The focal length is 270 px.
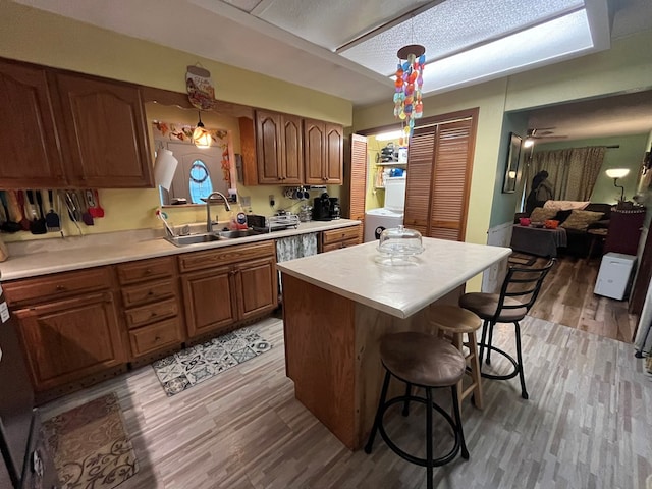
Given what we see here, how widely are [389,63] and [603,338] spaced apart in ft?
10.1

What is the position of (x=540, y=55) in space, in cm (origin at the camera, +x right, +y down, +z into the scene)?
(166, -146, 206)

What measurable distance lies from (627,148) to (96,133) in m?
9.02

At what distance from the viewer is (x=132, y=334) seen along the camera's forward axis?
6.52 feet

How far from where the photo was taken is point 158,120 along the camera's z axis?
2.46m

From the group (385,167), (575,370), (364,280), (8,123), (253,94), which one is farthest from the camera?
(385,167)

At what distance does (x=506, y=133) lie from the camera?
2.82 m

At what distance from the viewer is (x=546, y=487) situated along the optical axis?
4.05 ft

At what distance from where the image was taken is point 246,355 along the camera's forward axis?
2.26 m

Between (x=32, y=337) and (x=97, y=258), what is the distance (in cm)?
57

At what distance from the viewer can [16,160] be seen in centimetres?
168

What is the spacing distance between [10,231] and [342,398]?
253cm

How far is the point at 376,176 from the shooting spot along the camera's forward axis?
466 centimetres

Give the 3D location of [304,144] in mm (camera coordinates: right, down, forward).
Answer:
(-258, -1184, 3139)

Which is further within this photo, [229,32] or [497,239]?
[497,239]

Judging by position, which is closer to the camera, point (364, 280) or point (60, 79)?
point (364, 280)

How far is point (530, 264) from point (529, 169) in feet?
12.3

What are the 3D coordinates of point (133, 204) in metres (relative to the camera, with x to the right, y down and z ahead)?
(-1.69, -0.36, 2.35)

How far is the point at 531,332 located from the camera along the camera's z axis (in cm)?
254

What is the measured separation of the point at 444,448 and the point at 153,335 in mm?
2128

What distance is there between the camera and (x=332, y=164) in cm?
349

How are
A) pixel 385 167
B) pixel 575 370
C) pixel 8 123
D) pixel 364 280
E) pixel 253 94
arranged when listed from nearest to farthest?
pixel 364 280 → pixel 8 123 → pixel 575 370 → pixel 253 94 → pixel 385 167

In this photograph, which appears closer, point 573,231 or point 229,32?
point 229,32
